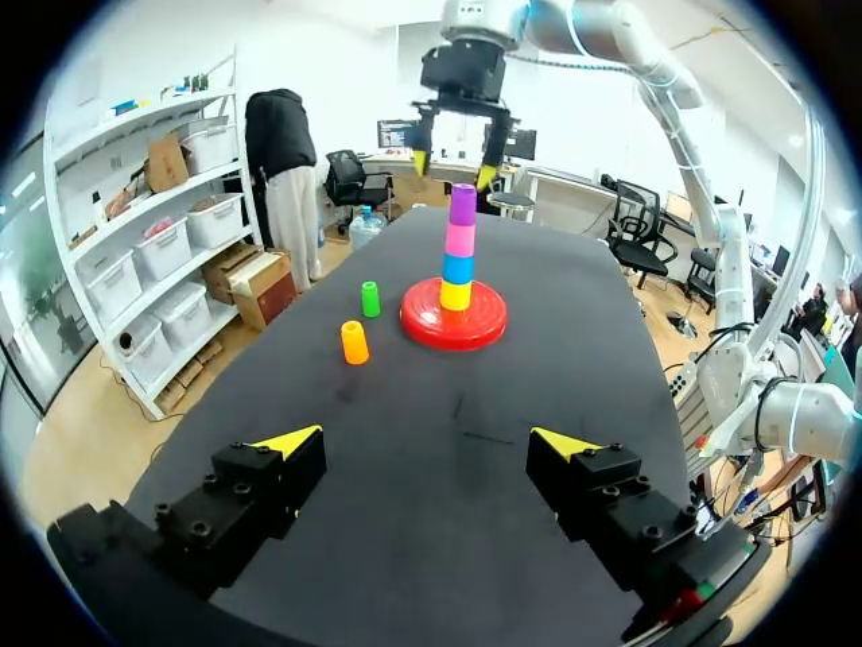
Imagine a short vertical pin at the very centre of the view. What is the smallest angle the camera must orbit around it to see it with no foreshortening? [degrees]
38 degrees
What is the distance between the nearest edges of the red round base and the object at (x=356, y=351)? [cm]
7.0 centimetres
